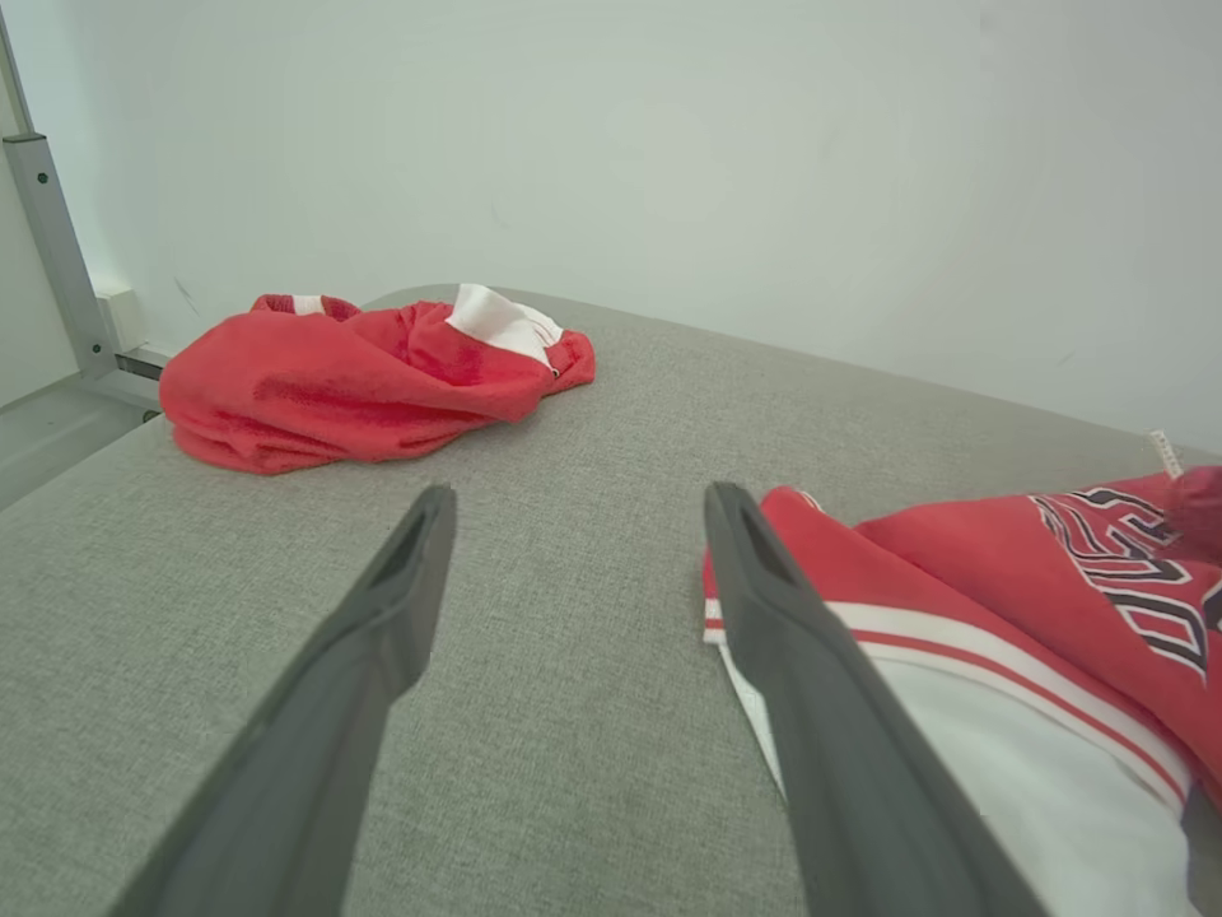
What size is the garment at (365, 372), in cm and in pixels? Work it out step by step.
True span ≈ 23.3 cm
Edge pixels: (161, 397), (591, 346)
Span in the image = √((591 − 161)² + (397 − 346)²) = 433 px
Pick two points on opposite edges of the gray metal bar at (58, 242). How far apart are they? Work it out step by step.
True span ≈ 29.4 cm
Edge pixels: (22, 135), (103, 375)
Span in the image = √((103 − 22)² + (375 − 135)²) = 253 px
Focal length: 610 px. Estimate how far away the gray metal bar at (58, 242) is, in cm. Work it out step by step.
Distance = focal length × true span ÷ span in the image = 610 × 29.4 ÷ 253 = 70.9 cm
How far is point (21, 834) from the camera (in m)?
0.169
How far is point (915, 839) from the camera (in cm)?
5.5
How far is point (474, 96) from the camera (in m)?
0.610
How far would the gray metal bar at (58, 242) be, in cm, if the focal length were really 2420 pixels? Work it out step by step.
Distance = focal length × true span ÷ span in the image = 2420 × 29.4 ÷ 253 = 281.2 cm
